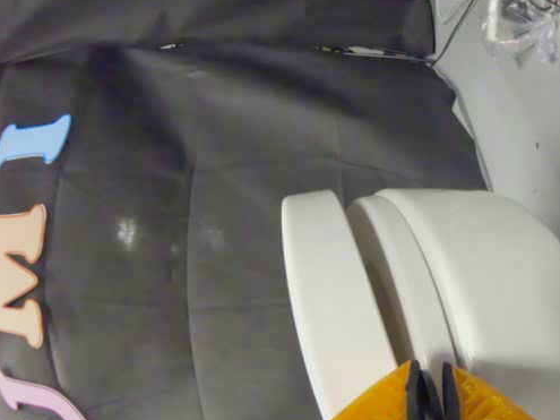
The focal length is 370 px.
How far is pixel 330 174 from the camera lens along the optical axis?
835 mm

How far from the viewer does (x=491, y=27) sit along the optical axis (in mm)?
499

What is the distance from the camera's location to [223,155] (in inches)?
33.73

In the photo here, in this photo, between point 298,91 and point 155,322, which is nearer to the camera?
point 155,322

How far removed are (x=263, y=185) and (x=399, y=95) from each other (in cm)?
47.1

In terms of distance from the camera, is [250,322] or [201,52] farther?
[201,52]

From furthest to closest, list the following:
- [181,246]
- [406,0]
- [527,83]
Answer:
[406,0], [181,246], [527,83]

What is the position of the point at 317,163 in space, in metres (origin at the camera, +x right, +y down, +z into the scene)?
(0.082, -0.121, 0.847)

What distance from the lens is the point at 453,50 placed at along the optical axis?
79.4 cm

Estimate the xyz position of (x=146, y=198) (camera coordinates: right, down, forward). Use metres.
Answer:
(-0.309, -0.031, 0.803)

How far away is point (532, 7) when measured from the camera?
0.416 metres

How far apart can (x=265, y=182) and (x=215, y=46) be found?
0.522m

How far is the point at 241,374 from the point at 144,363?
0.207 m

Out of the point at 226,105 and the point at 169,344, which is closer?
the point at 169,344

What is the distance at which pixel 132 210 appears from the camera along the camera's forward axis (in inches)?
30.98

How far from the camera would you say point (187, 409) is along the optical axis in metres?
0.618

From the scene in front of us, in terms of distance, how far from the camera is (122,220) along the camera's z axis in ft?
2.538

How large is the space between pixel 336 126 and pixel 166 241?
19.59 inches

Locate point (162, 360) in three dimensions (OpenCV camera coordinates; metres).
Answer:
(-0.263, 0.315, 0.658)

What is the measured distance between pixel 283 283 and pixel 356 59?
29.21 inches

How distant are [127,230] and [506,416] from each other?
80.0cm

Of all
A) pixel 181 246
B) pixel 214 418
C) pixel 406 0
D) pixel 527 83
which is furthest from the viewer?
pixel 406 0

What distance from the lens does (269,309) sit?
70.3 centimetres
